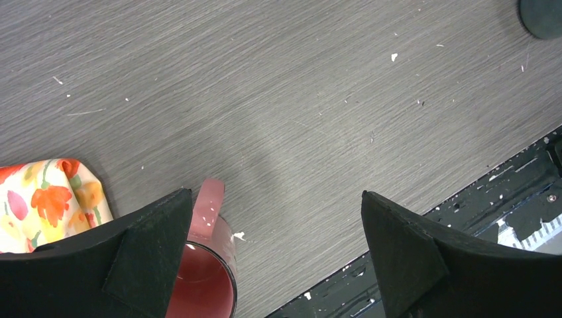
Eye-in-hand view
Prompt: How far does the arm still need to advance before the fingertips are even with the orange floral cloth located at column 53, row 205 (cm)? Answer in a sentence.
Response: The forward distance from the fingertips along the gripper's axis to the orange floral cloth located at column 53, row 205 is 4.4cm.

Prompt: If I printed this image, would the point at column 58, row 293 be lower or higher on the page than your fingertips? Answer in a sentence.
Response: The point at column 58, row 293 is lower in the image.

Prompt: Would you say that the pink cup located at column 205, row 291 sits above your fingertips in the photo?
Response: No.

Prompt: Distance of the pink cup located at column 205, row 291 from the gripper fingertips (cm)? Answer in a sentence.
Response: The distance from the fingertips to the pink cup located at column 205, row 291 is 19.2cm.

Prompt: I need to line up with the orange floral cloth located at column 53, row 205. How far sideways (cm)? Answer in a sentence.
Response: For the fingers to line up with the orange floral cloth located at column 53, row 205, the hand should shift 19.2cm left.

